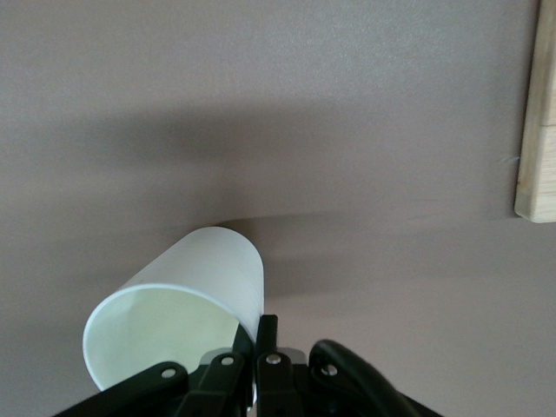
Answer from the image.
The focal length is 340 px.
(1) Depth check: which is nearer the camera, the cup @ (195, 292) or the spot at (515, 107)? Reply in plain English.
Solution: Between the cup @ (195, 292) and the spot at (515, 107), the one that comes first in depth is the cup @ (195, 292).
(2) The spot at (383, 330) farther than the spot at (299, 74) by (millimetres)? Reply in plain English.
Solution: The distance from the camera to the spot at (383, 330) exceeds that to the spot at (299, 74) by 53 millimetres.
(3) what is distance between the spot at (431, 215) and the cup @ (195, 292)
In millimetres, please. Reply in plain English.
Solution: From the spot at (431, 215) to the cup @ (195, 292) it is 149 millimetres.
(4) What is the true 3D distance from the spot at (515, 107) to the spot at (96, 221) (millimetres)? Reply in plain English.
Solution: The straight-line distance between the spot at (515, 107) and the spot at (96, 221) is 252 millimetres.
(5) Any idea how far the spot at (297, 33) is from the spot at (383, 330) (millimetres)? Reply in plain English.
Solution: The estimated distance from the spot at (383, 330) to the spot at (297, 33) is 195 millimetres.
